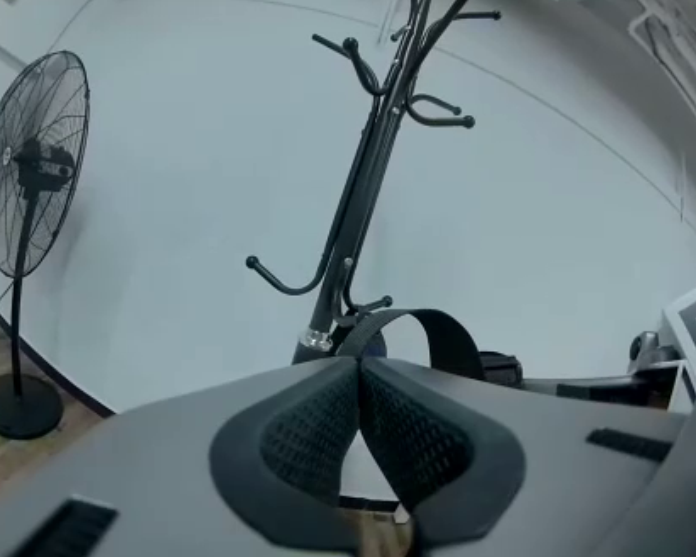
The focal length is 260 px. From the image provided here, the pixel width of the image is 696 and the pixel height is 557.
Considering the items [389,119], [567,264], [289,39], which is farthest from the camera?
[567,264]

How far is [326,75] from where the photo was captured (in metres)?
0.902

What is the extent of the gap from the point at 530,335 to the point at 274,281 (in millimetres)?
1243

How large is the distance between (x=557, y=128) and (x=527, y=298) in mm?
961

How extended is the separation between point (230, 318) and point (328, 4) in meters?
1.571

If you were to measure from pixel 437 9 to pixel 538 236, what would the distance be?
4.431 ft

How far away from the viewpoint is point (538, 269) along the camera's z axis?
1.064m

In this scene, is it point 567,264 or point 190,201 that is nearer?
point 190,201

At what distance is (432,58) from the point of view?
92.8cm

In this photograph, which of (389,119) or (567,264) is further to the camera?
(567,264)

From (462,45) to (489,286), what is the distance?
4.084 ft

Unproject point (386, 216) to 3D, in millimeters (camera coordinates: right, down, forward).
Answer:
(151, -243, 981)

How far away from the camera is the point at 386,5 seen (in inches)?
34.23

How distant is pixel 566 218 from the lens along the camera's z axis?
1.058m

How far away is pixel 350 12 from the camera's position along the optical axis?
0.868 metres

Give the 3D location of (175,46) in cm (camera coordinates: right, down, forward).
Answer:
(-89.0, -110.7, 82.5)

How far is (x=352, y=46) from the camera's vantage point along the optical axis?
26.8 cm

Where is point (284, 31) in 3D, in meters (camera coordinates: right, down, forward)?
(-0.322, -1.151, 0.863)

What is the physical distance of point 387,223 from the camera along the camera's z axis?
98.4cm

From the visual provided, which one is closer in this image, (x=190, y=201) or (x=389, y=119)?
(x=389, y=119)

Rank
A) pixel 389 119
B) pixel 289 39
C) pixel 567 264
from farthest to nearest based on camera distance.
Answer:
pixel 567 264, pixel 289 39, pixel 389 119

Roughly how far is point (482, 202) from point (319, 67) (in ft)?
3.131

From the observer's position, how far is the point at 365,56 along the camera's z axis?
90.6cm
